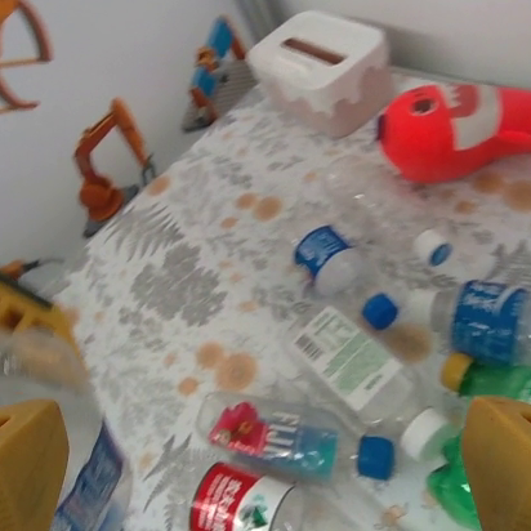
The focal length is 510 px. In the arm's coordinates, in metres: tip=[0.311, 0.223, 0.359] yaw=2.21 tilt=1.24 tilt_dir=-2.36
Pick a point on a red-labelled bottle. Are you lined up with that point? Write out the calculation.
Red-labelled bottle: at (233, 503)
Spot straight below the gripper: below the picture
Error right in the picture ≈ -0.138 m
Error up in the picture ≈ 0.070 m
Picture right, in the arm's axes = (cos(yaw), sin(yaw)) = (cos(2.21), sin(2.21)) = (-0.597, 0.803)
Picture up, in the arm's axes = (-sin(yaw), cos(yaw)) = (-0.803, -0.597)
Move = error right × picture right + error up × picture up = -0.138 × (-0.597, 0.803) + 0.070 × (-0.803, -0.597) = (0.026, -0.153) m
New position = tip + move = (0.311, 0.223) + (0.026, -0.153) = (0.337, 0.070) m
Distance to move = √(0.026² + (-0.153)²) = 0.155 m
Lined up (within 0.02 m)? 0.155 ≥ 0.02, so no
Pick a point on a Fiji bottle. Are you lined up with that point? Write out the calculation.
Fiji bottle: at (312, 433)
Spot straight below the gripper: below the picture
Error right in the picture ≈ -0.079 m
Error up in the picture ≈ 0.117 m
Picture right, in the arm's axes = (cos(yaw), sin(yaw)) = (cos(2.21), sin(2.21)) = (-0.597, 0.803)
Picture up, in the arm's axes = (-sin(yaw), cos(yaw)) = (-0.803, -0.597)
Move = error right × picture right + error up × picture up = -0.079 × (-0.597, 0.803) + 0.117 × (-0.803, -0.597) = (-0.047, -0.133) m
New position = tip + move = (0.311, 0.223) + (-0.047, -0.133) = (0.264, 0.090) m
Distance to move = √((-0.047)² + (-0.133)²) = 0.141 m
Lined up (within 0.02 m)? 0.141 ≥ 0.02, so no
